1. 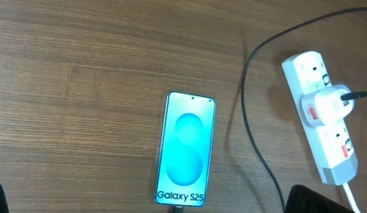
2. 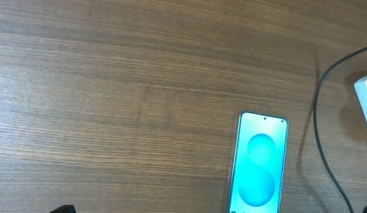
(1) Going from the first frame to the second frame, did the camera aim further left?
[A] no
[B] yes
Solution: B
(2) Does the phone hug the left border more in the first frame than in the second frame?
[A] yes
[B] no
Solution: A
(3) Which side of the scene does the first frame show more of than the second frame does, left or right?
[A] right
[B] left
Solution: A
